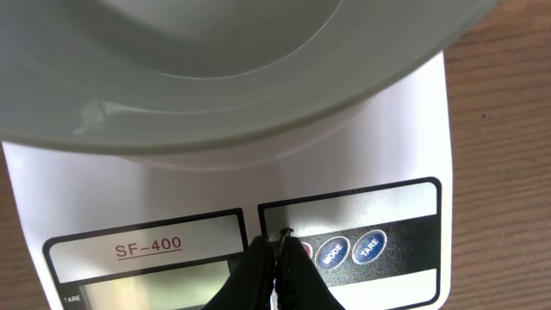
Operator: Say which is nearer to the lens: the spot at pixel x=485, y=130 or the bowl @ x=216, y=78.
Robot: The bowl @ x=216, y=78 is closer.
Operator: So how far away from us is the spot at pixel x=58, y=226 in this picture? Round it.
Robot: 9 centimeters from the camera.
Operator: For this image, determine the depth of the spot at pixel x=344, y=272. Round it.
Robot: 11 centimeters or so.
